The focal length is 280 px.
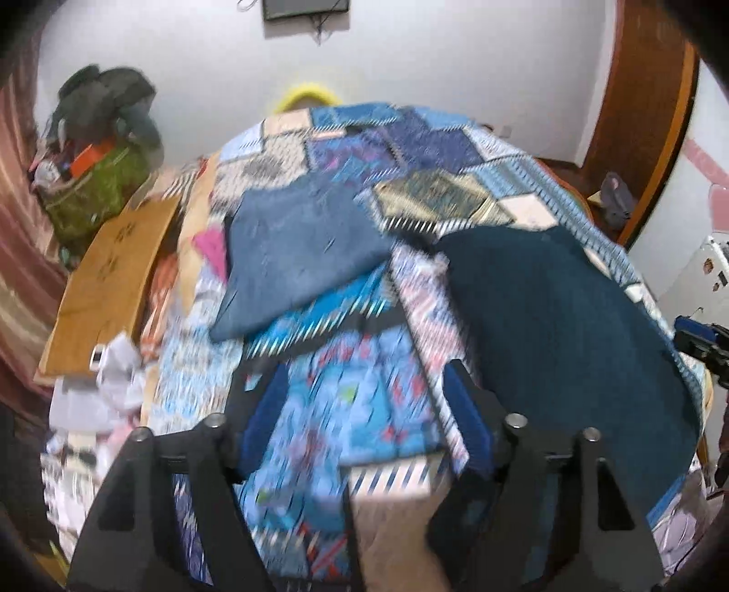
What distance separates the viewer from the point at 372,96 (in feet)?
4.05

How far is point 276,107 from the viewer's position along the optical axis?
3.869ft

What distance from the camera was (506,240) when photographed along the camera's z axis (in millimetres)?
239

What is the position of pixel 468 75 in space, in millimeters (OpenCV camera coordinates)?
(587, -1249, 1159)

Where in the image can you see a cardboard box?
(110,283)

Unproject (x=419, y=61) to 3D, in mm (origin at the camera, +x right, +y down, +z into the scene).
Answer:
(283, -1233, 1084)

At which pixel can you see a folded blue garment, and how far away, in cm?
[292, 255], 36.0 cm

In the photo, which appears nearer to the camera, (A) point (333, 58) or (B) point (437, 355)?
(B) point (437, 355)

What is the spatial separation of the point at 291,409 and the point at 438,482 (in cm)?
13.1

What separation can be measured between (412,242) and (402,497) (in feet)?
1.03

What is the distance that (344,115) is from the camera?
666mm

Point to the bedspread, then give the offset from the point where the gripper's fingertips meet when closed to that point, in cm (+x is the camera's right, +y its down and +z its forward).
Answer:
[360,401], offset (-0.4, 4.3, 6.2)

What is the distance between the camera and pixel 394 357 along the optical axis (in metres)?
0.22

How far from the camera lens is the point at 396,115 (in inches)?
26.19

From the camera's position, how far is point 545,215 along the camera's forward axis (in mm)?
417

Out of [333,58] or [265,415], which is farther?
[333,58]

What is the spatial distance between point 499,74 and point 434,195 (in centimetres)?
150.9

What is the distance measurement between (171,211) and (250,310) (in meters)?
0.49

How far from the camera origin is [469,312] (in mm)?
231
